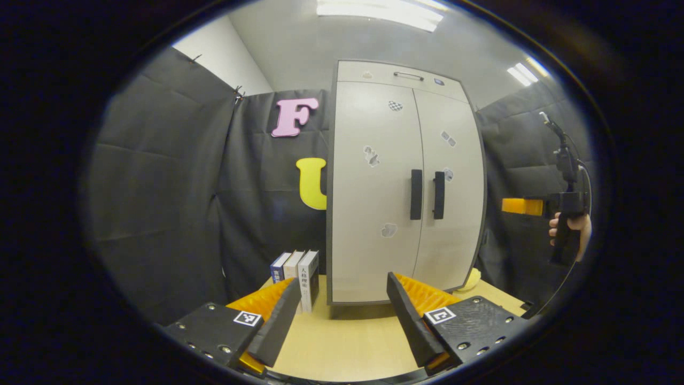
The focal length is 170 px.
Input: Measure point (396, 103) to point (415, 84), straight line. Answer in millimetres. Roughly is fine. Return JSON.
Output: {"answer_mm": 138}
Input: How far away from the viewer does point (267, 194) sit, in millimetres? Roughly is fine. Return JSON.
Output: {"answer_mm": 811}
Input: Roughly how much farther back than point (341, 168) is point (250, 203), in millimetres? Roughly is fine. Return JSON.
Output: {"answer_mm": 410}
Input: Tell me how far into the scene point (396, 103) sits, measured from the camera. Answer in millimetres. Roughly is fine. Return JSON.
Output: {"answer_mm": 397}
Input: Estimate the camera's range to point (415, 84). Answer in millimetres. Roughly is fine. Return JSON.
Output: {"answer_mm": 399}
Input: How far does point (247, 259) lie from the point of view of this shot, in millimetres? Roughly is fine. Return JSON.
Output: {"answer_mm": 785}
